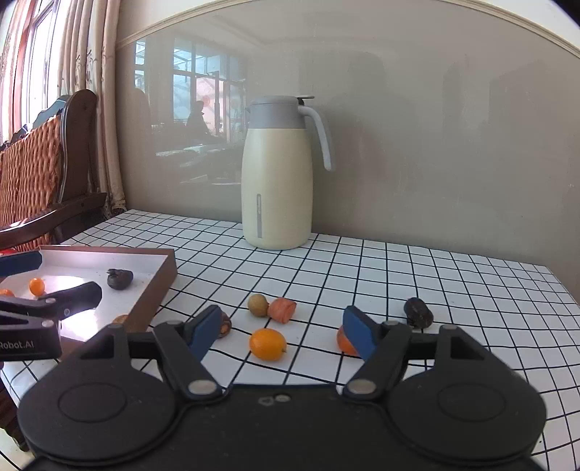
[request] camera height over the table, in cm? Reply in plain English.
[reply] It's 21.8 cm up.
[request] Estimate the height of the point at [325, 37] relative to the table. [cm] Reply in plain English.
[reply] It's 41.7 cm up.
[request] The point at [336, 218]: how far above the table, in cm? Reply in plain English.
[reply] Its height is 2.7 cm.
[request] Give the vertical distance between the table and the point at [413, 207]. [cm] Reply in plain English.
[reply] It's 7.4 cm up.
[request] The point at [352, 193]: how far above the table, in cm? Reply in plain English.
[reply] Its height is 8.4 cm.
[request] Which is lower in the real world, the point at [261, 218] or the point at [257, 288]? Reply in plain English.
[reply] The point at [257, 288] is lower.
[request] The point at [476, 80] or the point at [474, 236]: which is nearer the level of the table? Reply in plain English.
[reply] It's the point at [474, 236].
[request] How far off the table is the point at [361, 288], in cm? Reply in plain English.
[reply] Its height is 0.0 cm.
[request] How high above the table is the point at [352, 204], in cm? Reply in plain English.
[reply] It's 6.1 cm up.
